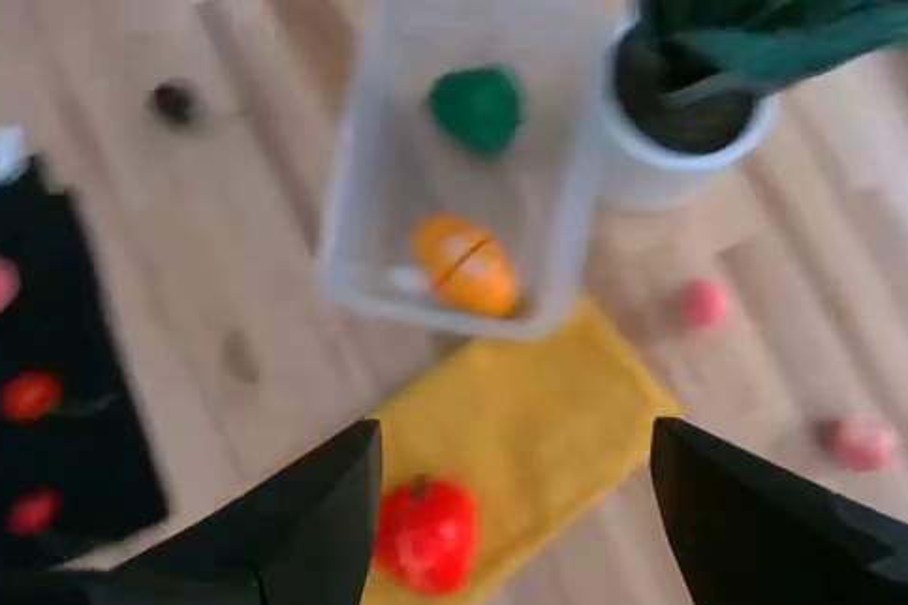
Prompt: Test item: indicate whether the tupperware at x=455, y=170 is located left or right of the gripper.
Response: left

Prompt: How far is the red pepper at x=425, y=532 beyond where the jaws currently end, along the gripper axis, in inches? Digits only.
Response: 6.2

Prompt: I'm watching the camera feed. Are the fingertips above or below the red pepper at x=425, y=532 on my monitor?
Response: Above.

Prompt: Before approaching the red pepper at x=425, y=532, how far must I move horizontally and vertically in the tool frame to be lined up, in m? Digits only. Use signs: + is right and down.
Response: -0.032, 0.144

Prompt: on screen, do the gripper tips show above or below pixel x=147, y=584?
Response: Above.

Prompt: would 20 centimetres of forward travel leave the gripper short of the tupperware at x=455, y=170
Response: Yes.

